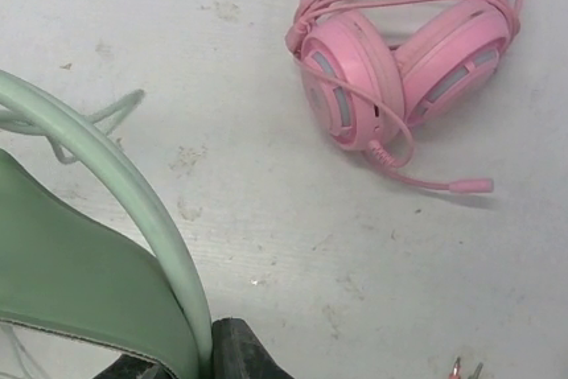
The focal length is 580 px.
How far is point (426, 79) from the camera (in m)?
0.40
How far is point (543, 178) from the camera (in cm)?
46.7
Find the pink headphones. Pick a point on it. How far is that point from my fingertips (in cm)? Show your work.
Where the fingertips would meet: at (195, 321), depth ≈ 14.9 cm
Pink headphones: at (381, 87), depth ≈ 39.9 cm
Ahead = object depth − fingertip depth = 39.9 − 14.9 = 25.0 cm
Right of the fingertips ≈ 12.4 cm
Down from the fingertips ≈ -13.2 cm
Distance = √(ahead² + right² + down²) = √(25.0² + 12.4² + (-13.2)²) = 30.9 cm
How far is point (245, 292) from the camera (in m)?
0.49
